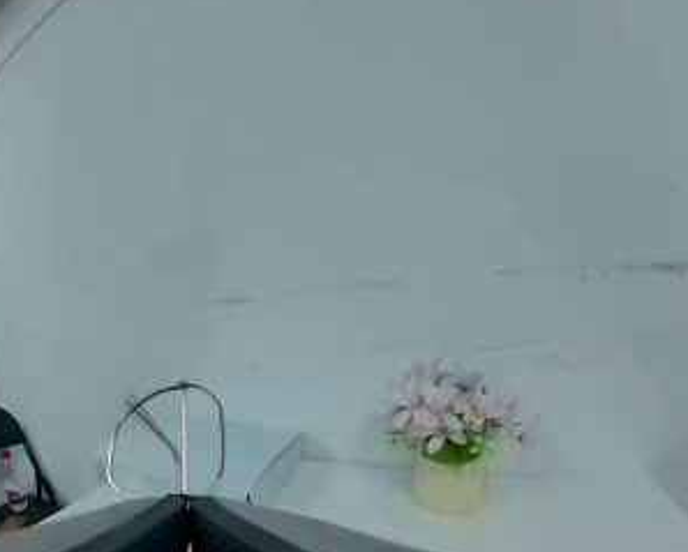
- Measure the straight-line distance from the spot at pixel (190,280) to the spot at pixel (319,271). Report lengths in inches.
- Around 10.4 inches.
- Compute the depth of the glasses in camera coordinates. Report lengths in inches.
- Not visible.
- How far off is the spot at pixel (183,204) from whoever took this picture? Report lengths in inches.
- Around 25.7 inches.
